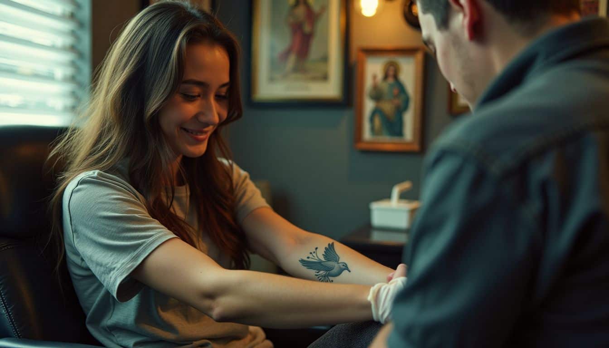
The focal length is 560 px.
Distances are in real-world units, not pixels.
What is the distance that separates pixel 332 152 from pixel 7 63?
162cm

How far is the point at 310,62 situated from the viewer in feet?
9.59

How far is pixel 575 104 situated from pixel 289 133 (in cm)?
251

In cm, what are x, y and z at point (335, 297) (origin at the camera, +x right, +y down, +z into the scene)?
(6, 23, 103)

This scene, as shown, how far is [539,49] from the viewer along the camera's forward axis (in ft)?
2.04

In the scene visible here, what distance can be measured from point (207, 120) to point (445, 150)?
0.88 metres

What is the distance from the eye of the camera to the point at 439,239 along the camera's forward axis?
1.77 feet

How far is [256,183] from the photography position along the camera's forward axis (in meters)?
2.83

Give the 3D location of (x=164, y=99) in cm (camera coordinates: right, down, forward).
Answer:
(-31, -16, 124)

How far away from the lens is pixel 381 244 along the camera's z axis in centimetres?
227

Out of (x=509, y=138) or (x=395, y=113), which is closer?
(x=509, y=138)

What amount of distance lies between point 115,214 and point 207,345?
0.38 m

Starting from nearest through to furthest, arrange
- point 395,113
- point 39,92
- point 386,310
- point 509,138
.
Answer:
point 509,138
point 386,310
point 39,92
point 395,113

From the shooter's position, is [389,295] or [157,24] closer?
[389,295]

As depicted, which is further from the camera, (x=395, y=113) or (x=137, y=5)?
(x=395, y=113)

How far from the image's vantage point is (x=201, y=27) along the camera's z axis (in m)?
1.31

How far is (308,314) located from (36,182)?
734 mm

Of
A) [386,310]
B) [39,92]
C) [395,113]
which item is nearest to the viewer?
[386,310]

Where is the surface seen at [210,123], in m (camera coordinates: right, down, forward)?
(-0.22, -0.12, 1.34)

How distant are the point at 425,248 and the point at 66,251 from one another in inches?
39.5

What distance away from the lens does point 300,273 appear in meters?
1.45

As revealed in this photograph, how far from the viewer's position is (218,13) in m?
3.07

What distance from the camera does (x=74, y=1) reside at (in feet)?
6.80
